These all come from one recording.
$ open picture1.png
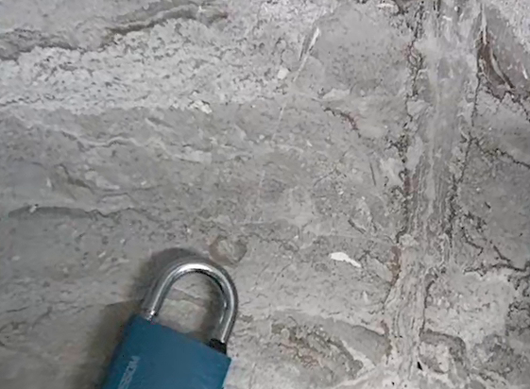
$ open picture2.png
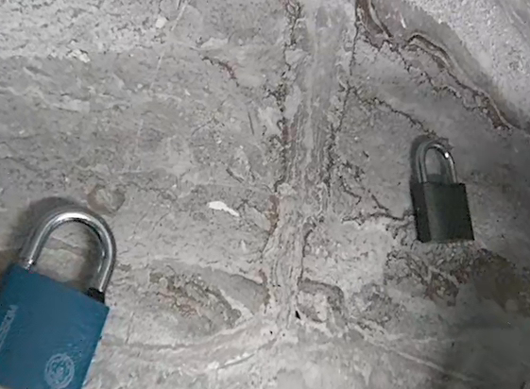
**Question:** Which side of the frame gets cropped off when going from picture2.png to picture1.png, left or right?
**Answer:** right

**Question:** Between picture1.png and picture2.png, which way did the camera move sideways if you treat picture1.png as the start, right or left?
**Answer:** right

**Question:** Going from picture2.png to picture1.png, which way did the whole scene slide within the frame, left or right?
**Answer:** right

